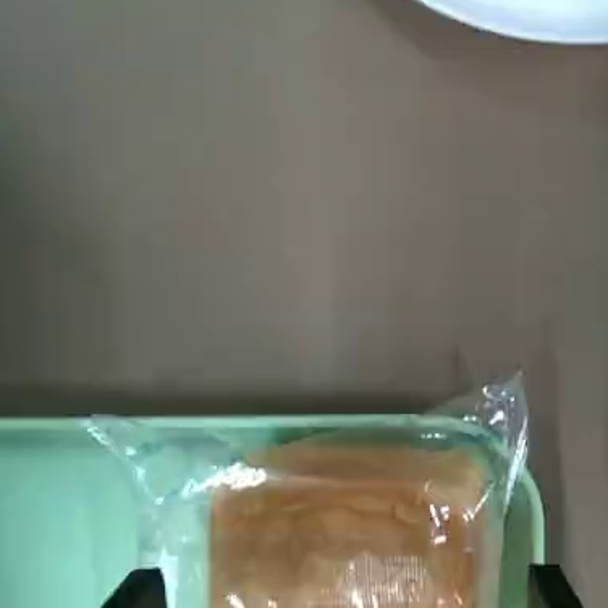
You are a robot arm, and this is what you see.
Whether the white plate seen at (x=584, y=2) is to the gripper's right. (Y/N)
Y.
Say the depth of the tray seen at (x=2, y=519).
213mm.
How far must I push the gripper forward so the fingertips line up with the white plate seen at (x=584, y=2)?
42mm.
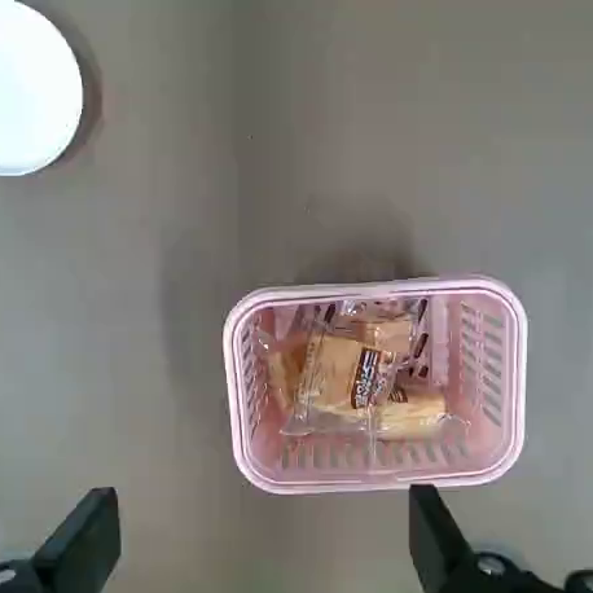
Whether the pink basket seen at (x=473, y=355) is to the gripper's right. (Y/N)
Y.
Say the depth of the pink basket seen at (x=473, y=355).
539mm.
